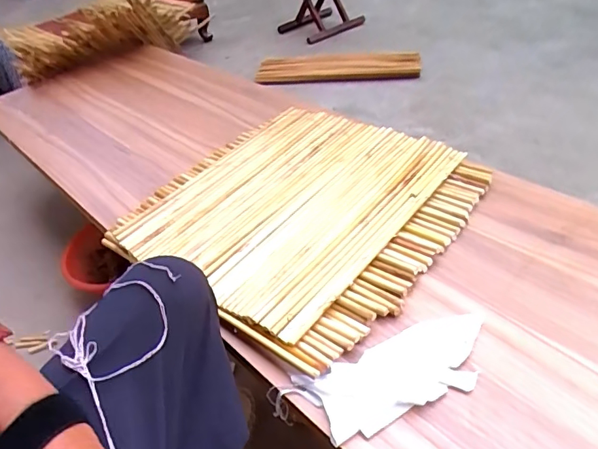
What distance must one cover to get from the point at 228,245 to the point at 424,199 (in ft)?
0.93

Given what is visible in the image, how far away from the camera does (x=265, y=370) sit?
51.8 centimetres

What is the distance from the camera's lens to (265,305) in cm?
55.2

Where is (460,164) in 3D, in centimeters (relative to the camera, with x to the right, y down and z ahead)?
(24.4, -9.0, 70.3)

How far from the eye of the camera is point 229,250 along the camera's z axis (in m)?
0.63

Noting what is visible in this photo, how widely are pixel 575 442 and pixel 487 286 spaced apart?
183 millimetres

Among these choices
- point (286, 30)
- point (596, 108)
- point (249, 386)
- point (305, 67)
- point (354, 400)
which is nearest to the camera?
point (354, 400)

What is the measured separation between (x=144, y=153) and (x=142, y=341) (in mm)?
655

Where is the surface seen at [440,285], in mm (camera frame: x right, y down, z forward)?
(173, 74, 569)

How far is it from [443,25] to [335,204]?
0.98 meters

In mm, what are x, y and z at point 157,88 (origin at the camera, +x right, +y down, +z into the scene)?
(-378, -364, 1244)

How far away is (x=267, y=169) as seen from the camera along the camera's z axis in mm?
765

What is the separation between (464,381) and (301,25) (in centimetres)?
139.5

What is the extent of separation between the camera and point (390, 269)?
1.914 feet

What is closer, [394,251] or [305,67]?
[394,251]

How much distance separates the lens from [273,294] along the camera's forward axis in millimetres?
565

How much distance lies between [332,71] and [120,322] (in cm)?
111.8

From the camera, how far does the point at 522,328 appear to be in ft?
1.68

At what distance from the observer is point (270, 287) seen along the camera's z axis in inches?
22.68

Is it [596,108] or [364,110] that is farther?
[364,110]

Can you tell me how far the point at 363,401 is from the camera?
471 mm

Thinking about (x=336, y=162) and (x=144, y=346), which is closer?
(x=144, y=346)

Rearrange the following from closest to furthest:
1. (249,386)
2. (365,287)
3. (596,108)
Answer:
(365,287) → (249,386) → (596,108)
